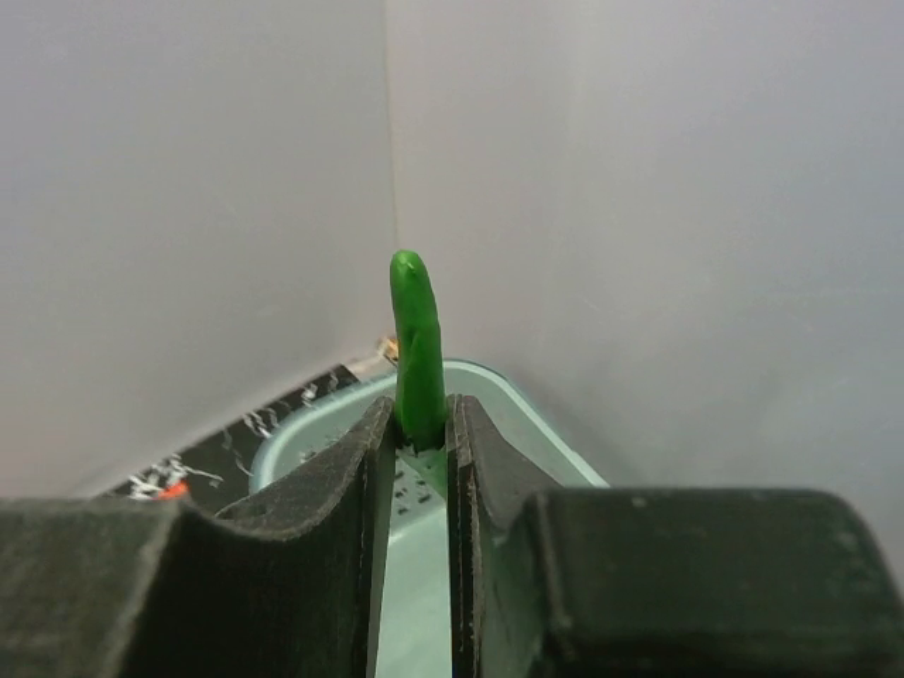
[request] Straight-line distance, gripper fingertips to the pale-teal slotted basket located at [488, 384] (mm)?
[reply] About 279 millimeters.
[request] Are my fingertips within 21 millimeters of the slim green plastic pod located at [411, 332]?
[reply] Nope.
